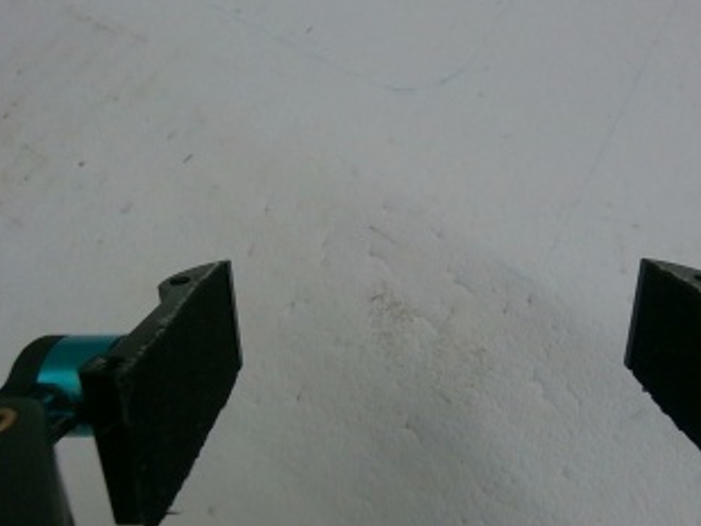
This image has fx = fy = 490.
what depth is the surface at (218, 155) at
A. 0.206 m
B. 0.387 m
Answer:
A. 0.206 m
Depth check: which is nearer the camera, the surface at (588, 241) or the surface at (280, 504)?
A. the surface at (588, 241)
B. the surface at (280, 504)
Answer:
B. the surface at (280, 504)
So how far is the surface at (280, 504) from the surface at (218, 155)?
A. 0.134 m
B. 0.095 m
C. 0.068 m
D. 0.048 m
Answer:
A. 0.134 m
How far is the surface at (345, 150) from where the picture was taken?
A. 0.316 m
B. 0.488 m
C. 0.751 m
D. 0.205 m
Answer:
D. 0.205 m
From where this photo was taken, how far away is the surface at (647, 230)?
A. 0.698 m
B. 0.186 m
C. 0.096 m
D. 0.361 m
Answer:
B. 0.186 m
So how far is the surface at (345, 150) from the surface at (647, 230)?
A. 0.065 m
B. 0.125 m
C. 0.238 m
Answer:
B. 0.125 m
